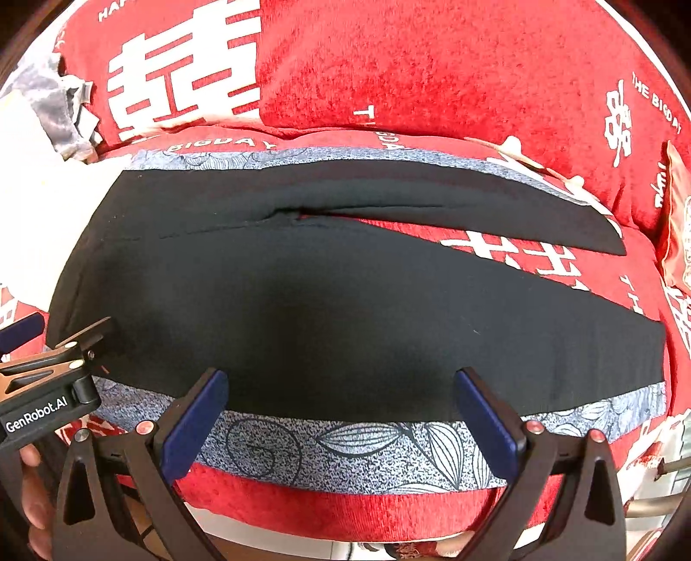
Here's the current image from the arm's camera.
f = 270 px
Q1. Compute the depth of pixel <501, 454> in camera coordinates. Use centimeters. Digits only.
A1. 6.4

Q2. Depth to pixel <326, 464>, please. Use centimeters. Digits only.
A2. 13.3

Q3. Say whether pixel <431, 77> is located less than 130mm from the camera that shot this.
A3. Nope.

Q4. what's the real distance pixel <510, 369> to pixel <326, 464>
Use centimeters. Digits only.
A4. 14.0

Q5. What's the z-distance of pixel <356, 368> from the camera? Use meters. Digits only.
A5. 0.150

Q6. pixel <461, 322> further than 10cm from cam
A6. Yep.

